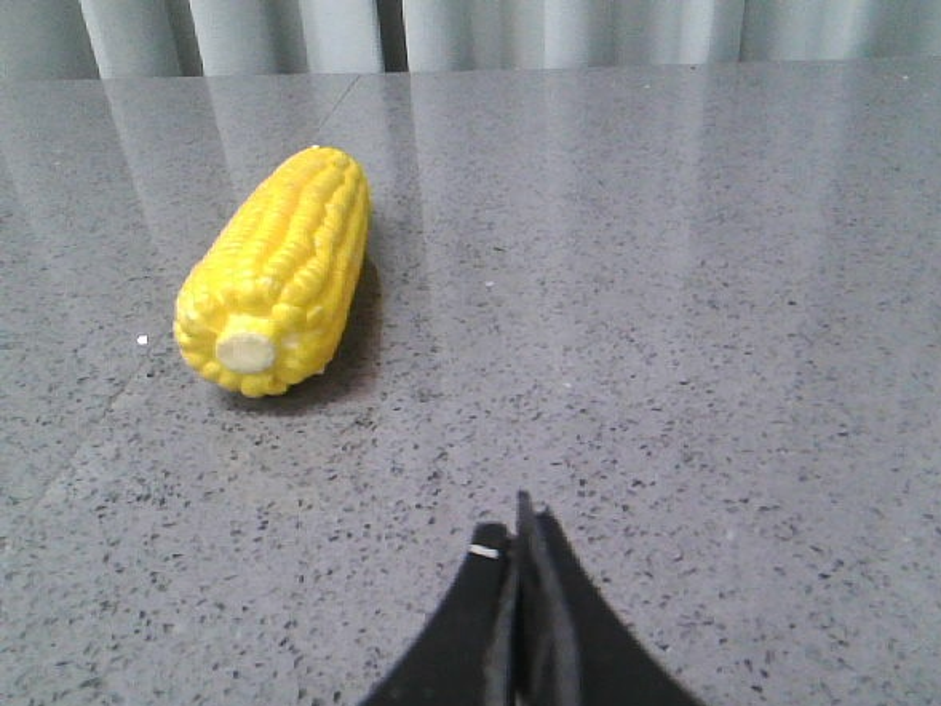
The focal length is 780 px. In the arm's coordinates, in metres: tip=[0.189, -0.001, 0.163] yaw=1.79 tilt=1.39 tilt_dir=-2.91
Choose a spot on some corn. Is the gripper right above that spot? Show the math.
Corn: pixel (280, 269)
Where the gripper would land: below the image
Offset right in the image ≈ -0.071 m
Offset up in the image ≈ 0.132 m
Image right, in the arm's axes = (cos(yaw), sin(yaw)) = (cos(1.79), sin(1.79)) = (-0.217, 0.976)
Image up, in the arm's axes = (-sin(yaw), cos(yaw)) = (-0.976, -0.217)
Move = offset right × image right + offset up × image up = -0.071 × (-0.217, 0.976) + 0.132 × (-0.976, -0.217) = (-0.113, -0.098) m
Goal = tip + move = (0.189, -0.001) + (-0.113, -0.098) = (0.076, -0.099) m
Length of the move = √((-0.113)² + (-0.098)²) = 0.150 m
Lined up (within 0.02 m)? 0.150 ≥ 0.02, so no
